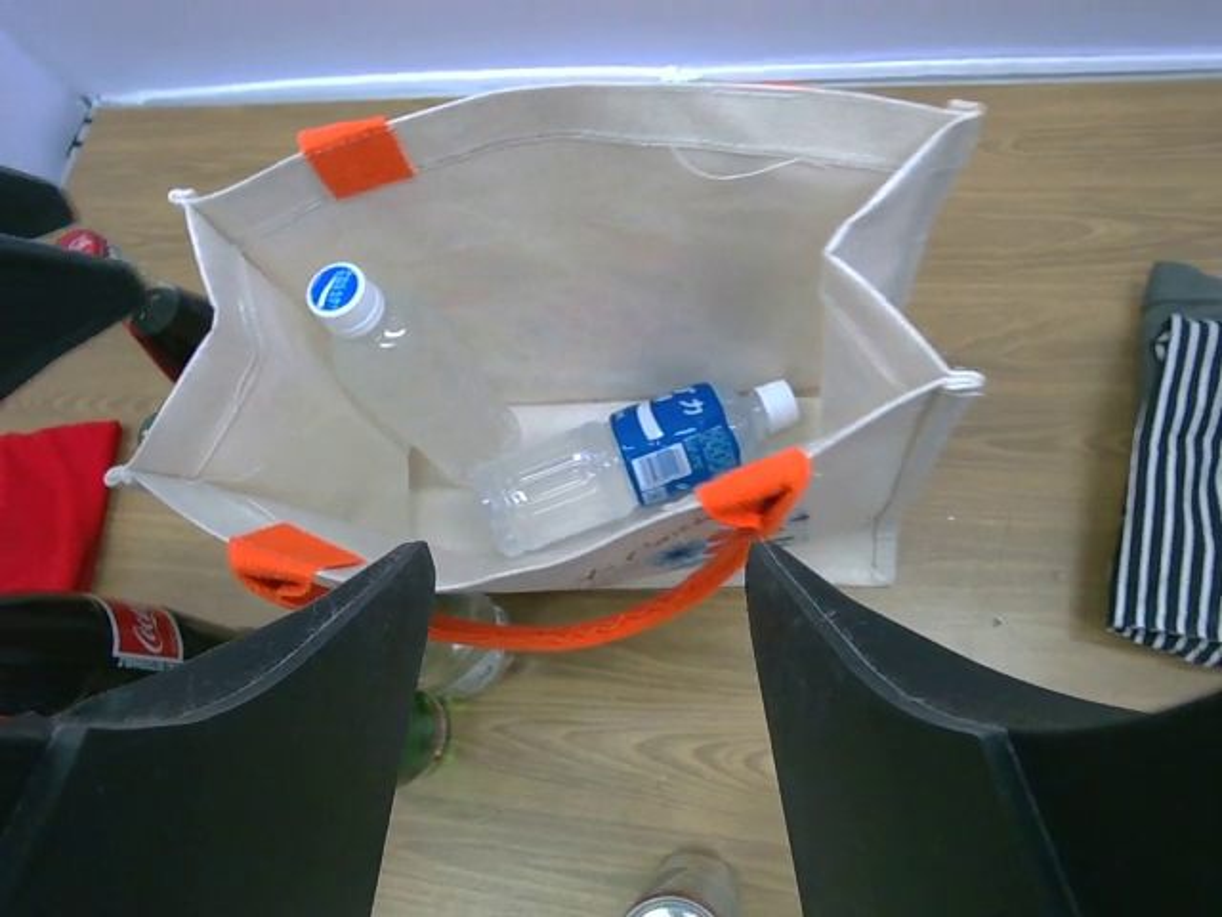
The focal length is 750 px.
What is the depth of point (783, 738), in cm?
11.8
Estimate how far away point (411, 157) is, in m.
0.331
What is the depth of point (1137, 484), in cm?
41.9
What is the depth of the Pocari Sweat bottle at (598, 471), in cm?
46.7
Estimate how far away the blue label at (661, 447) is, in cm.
45.4
